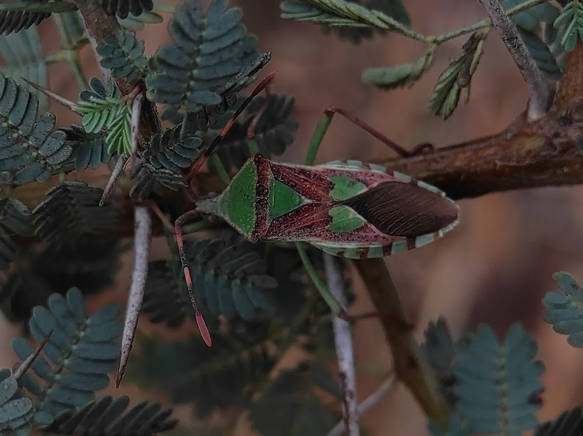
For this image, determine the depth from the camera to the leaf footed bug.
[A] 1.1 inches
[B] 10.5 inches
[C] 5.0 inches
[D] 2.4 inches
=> D
